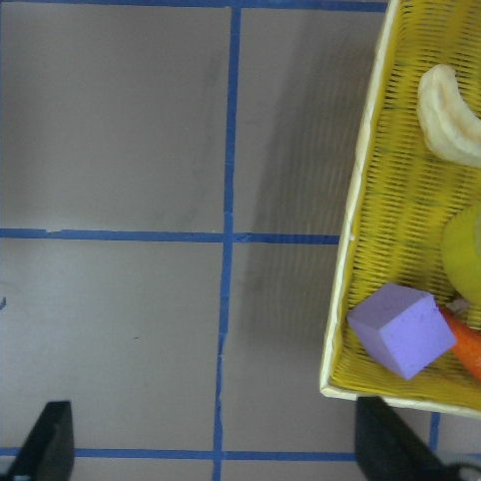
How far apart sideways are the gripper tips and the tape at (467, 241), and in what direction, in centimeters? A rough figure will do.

For the tape at (467, 241): 26 cm to the right.

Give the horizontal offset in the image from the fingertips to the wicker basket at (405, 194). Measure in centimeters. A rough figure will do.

I'd say 22 cm to the right.

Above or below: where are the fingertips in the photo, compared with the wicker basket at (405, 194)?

The fingertips appear below the wicker basket at (405, 194) in the photo.

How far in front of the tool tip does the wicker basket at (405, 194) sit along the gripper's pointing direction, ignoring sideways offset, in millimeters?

328 mm forward.

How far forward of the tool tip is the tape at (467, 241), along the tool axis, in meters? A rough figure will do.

Approx. 0.27 m.

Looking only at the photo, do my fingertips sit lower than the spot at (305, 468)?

No.

